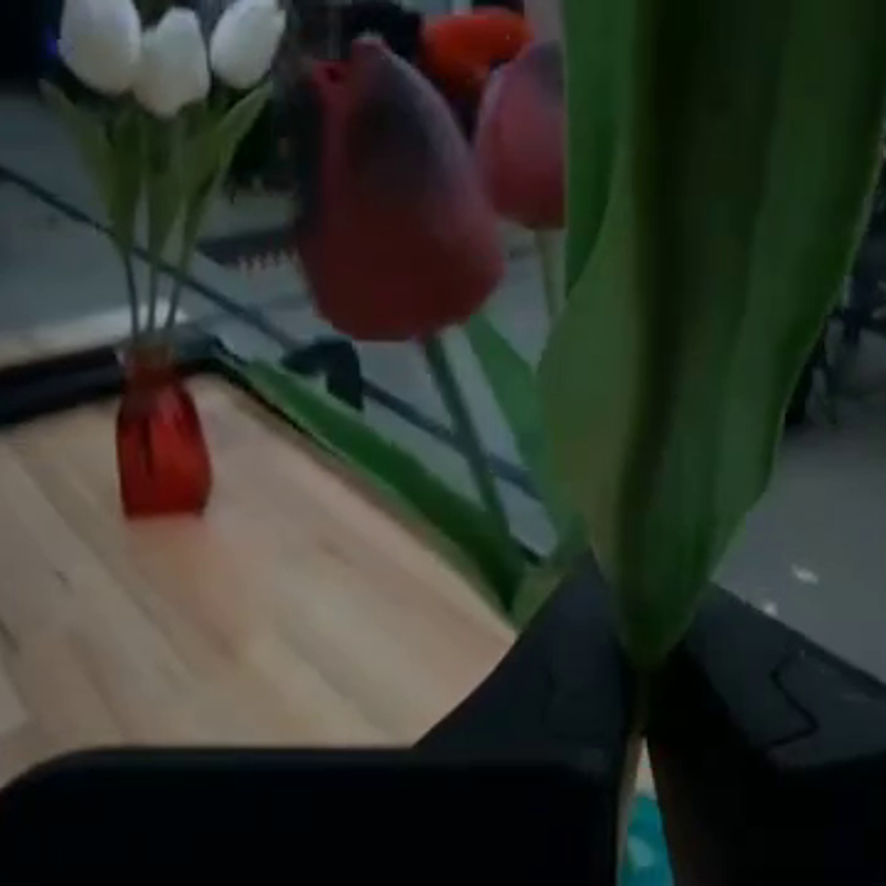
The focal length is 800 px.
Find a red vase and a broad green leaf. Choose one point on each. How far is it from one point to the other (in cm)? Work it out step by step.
Red vase: pixel (163, 451), depth ≈ 52.5 cm
Broad green leaf: pixel (732, 97), depth ≈ 5.9 cm
Gap across the image ≈ 27.5 cm
Depth gap = 52.5 - 5.9 = 46.6 cm
Straight-line distance = sqrt(gap across the image^2 + depth gap^2) = sqrt(27.5^2 + 46.6^2) = 54.1 cm
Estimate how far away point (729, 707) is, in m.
0.06
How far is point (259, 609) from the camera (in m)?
0.47
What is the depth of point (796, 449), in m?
2.43
